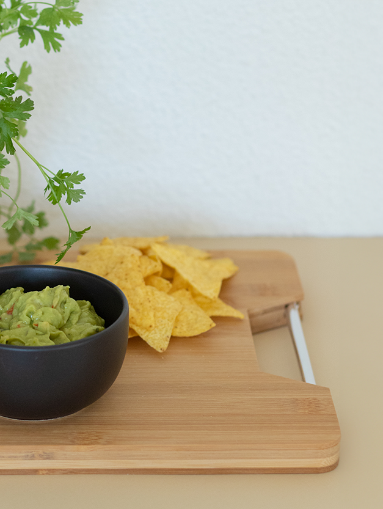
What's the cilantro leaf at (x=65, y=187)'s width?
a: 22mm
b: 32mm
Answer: b
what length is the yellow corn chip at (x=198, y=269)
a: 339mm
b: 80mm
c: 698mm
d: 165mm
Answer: b
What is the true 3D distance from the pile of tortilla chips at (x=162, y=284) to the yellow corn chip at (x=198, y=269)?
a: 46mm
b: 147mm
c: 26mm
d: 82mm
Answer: a
